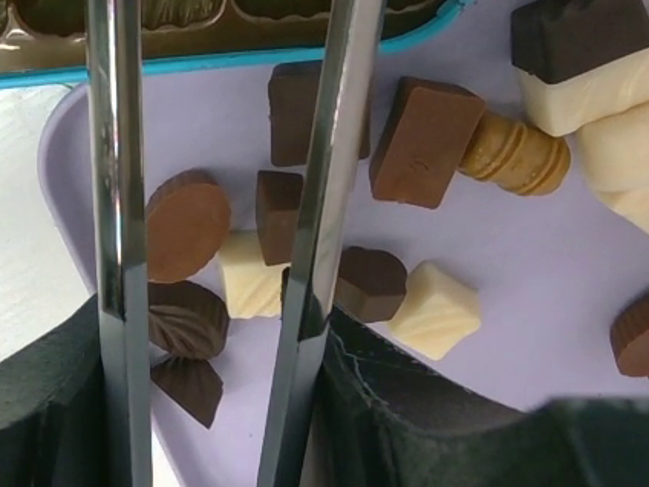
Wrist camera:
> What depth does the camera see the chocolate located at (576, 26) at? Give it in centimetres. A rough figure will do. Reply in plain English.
Seen from the camera, the chocolate located at (576, 26) lies at a depth of 17 centimetres.
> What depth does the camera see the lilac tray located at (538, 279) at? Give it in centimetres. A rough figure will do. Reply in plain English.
Seen from the camera, the lilac tray located at (538, 279) lies at a depth of 25 centimetres.
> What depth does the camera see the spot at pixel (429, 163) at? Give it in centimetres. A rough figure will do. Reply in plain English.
Seen from the camera, the spot at pixel (429, 163) lies at a depth of 19 centimetres.
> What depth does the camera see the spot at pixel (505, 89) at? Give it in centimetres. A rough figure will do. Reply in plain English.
Seen from the camera, the spot at pixel (505, 89) lies at a depth of 20 centimetres.
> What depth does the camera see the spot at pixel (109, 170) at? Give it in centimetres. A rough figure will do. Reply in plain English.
Seen from the camera, the spot at pixel (109, 170) lies at a depth of 8 centimetres.
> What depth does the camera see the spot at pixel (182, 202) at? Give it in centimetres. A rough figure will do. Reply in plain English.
Seen from the camera, the spot at pixel (182, 202) lies at a depth of 19 centimetres.
